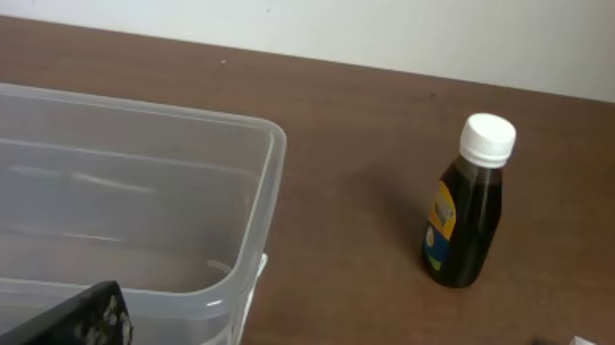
Q1. Quick check: is the dark bottle more than 20 inches away from the fingertips on the gripper, as the crow flies?
A1. No.

Q2. The white cap at (491, 133) is where the container at (52, 192) has to end up. Which way does it move, left or right?
A2. Right.

Q3. fingertips short of the container at (52, 192) after moving the gripper 10 inches forward?
A3. No.

Q4. On the screen, which way vertically is the dark bottle from the white cap at (491, 133)? Up or down?
A4. Down.

